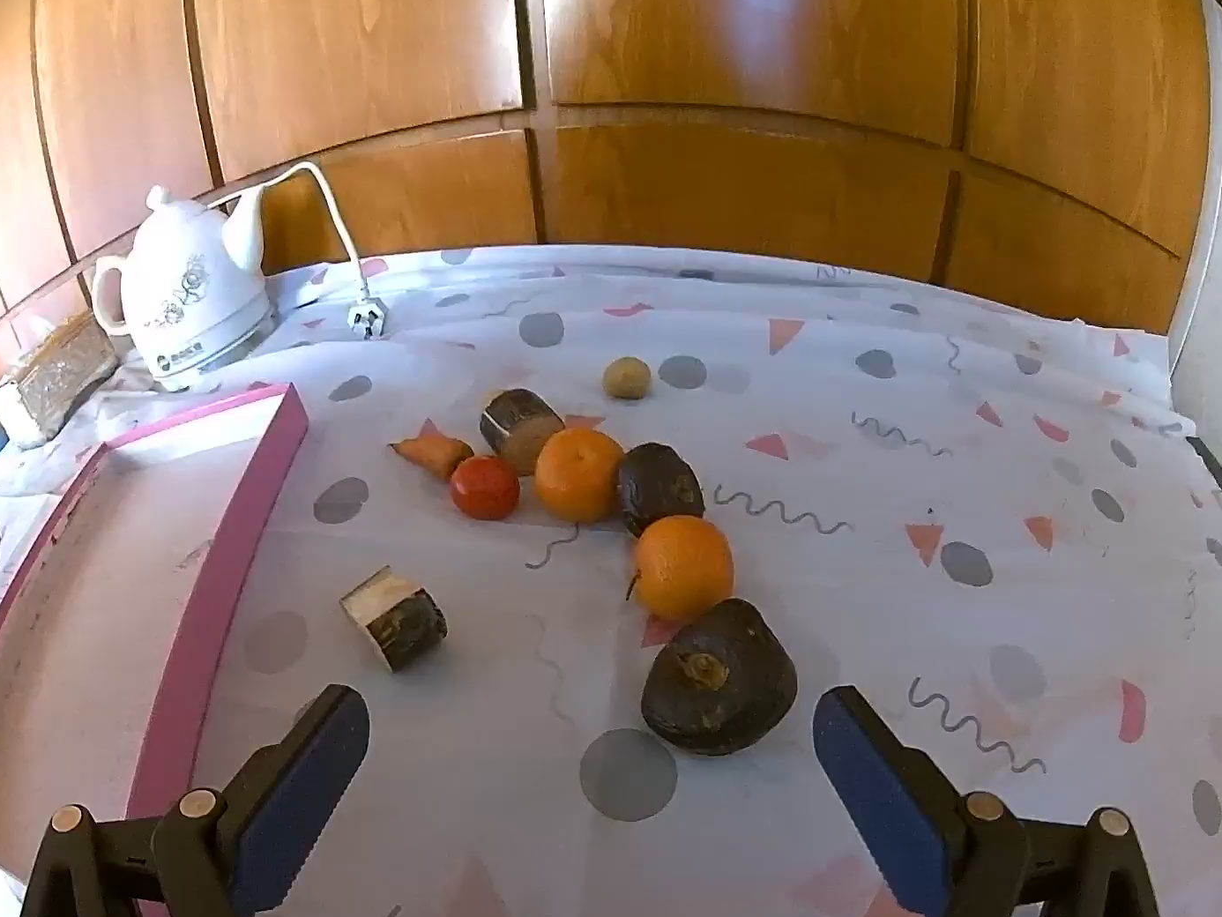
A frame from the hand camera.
Input: If a robot misplaced the orange located at (681,554) onto the red tomato located at (486,482)'s location, which direction in the image fixes it, left or right?
Output: right
Input: Comparing closeness to the camera, which of these claims is a mistake: the dark avocado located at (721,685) is nearer or the red tomato located at (486,482) is nearer?
Output: the red tomato is nearer
Input: Imagine a barrier running down the right edge of the frame. Which would be nearer to it sideways, the red tomato located at (486,482) or the dark avocado?
Output: the dark avocado
Input: Trimming the image upward from its lower edge, which of the dark avocado or the small yellowish round fruit located at (628,375) is the first to be trimmed off?
Output: the dark avocado
Input: Considering only the red tomato located at (486,482) and the dark avocado, is the red tomato located at (486,482) in the background or the foreground?
Output: the background
